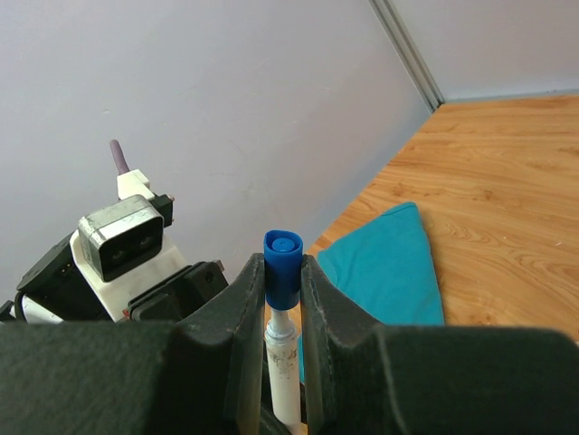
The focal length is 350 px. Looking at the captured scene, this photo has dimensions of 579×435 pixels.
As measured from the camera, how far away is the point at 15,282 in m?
0.630

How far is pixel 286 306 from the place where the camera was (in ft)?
0.463

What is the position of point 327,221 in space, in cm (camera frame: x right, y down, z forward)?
(9.8, 1.5, 86.1)

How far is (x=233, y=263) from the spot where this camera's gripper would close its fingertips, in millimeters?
661

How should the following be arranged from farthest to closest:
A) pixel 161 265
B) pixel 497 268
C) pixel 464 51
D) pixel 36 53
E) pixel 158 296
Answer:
pixel 464 51, pixel 36 53, pixel 497 268, pixel 161 265, pixel 158 296

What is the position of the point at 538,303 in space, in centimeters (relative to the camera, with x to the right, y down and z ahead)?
(29.1, 10.1, 40.2)

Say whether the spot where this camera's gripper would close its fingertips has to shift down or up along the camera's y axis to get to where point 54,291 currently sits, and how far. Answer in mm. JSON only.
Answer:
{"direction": "down", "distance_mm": 34}

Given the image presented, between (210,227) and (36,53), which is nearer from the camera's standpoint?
(36,53)

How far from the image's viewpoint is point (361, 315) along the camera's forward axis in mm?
84

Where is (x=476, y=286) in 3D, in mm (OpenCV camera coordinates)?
(252, 95, 465)

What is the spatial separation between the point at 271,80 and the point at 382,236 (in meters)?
0.396

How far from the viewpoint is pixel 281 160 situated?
784 millimetres

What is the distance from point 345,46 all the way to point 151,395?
858mm

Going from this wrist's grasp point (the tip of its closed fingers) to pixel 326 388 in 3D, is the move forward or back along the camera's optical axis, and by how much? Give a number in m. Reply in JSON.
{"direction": "back", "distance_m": 0.092}

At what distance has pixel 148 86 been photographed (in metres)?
0.648

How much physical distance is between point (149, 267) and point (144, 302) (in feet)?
0.093

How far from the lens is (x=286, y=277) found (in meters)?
0.133

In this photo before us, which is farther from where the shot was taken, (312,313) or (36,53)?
(36,53)

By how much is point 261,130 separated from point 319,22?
0.262 m

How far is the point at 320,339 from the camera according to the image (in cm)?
6.5

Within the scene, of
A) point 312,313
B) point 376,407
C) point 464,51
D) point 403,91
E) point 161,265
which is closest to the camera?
point 376,407

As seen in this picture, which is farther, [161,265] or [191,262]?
[191,262]

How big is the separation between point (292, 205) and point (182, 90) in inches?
13.27

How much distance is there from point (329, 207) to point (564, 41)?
524 mm

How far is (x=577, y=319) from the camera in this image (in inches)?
14.46

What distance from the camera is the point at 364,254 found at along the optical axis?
1.980 feet

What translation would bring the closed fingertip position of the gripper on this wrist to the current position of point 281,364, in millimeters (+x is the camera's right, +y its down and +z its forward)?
(4, 50, 13)
